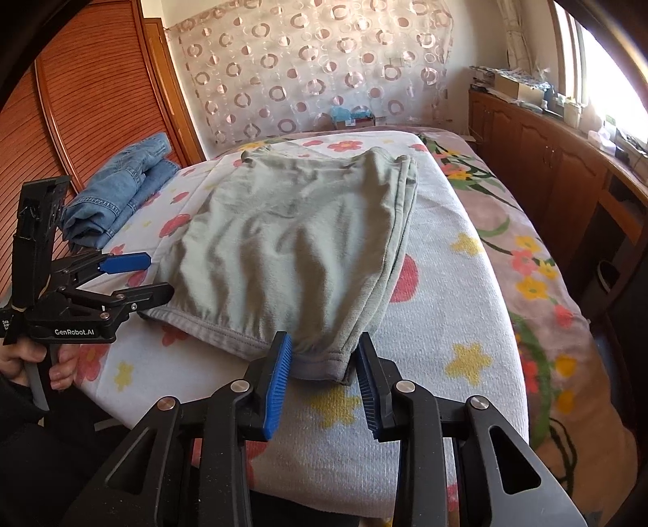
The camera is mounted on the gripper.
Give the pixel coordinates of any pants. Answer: x=292, y=239
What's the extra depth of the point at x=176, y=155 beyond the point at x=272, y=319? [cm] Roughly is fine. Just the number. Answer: 105
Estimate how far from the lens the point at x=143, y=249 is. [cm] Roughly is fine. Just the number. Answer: 27
